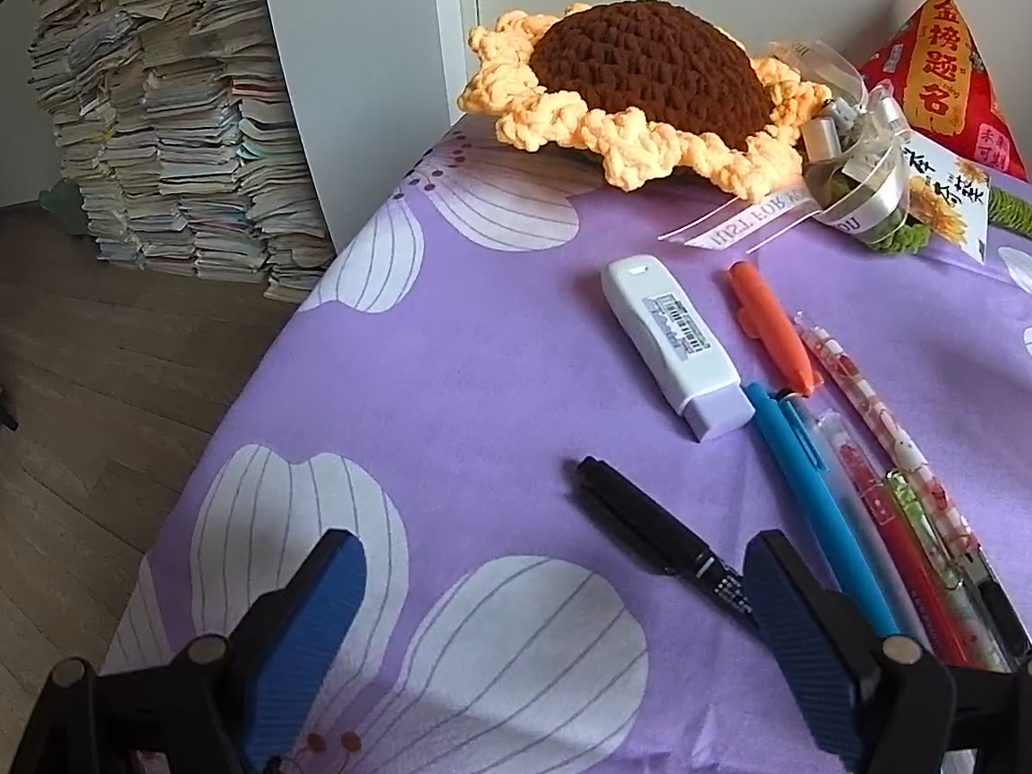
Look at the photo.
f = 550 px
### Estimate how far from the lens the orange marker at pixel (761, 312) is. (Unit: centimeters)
19.7

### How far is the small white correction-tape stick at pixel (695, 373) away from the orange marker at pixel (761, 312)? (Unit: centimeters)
4.7

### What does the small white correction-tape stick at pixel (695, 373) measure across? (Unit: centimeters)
2.5

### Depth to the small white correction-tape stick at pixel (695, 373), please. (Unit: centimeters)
17.2

